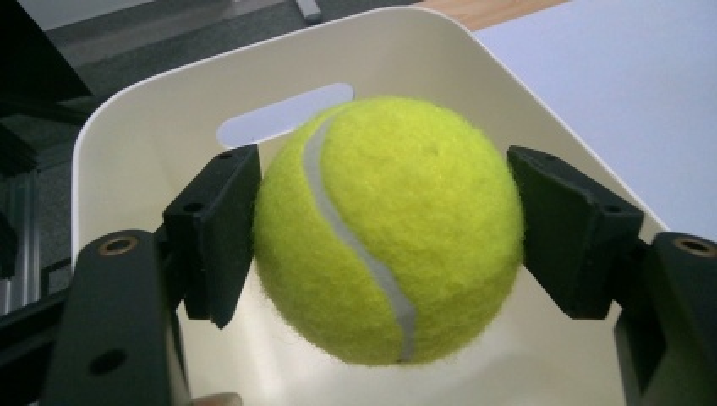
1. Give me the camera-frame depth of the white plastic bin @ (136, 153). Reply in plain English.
The white plastic bin @ (136, 153) is at a depth of 6.8 inches.
